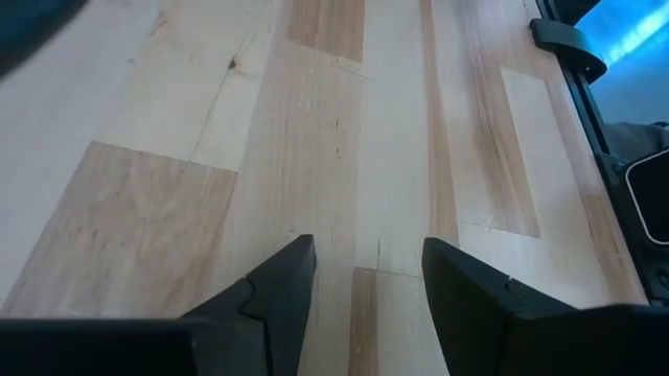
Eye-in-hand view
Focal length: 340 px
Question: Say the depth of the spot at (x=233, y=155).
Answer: 11.9 cm

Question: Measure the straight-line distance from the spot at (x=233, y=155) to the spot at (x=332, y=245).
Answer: 4.7 cm

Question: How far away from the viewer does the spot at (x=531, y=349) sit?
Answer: 5.6 cm

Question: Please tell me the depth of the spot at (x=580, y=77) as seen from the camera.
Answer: 22.4 cm

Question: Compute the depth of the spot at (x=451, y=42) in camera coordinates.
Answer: 19.4 cm

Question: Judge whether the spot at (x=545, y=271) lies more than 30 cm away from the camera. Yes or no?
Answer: no

